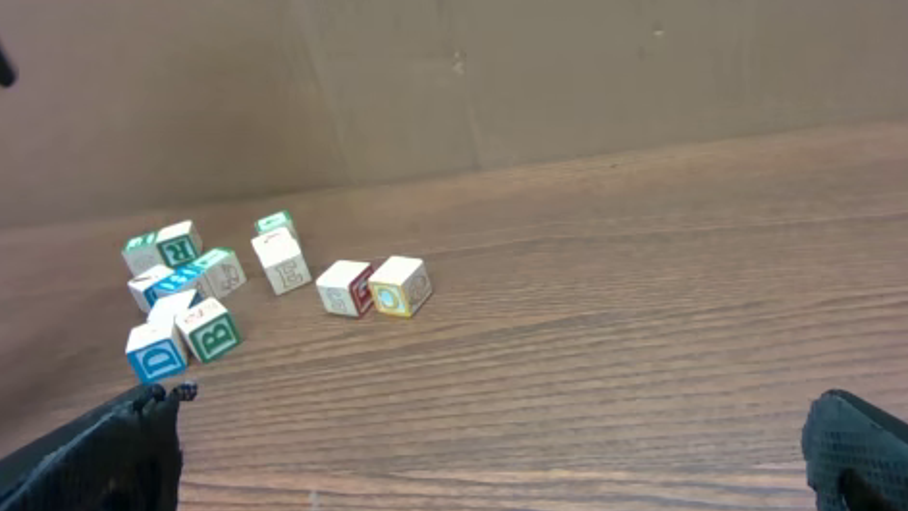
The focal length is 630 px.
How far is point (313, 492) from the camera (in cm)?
31.9
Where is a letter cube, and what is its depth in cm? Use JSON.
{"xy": [400, 282], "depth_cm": 43.2}
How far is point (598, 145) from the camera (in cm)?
62.7
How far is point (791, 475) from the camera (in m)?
0.273
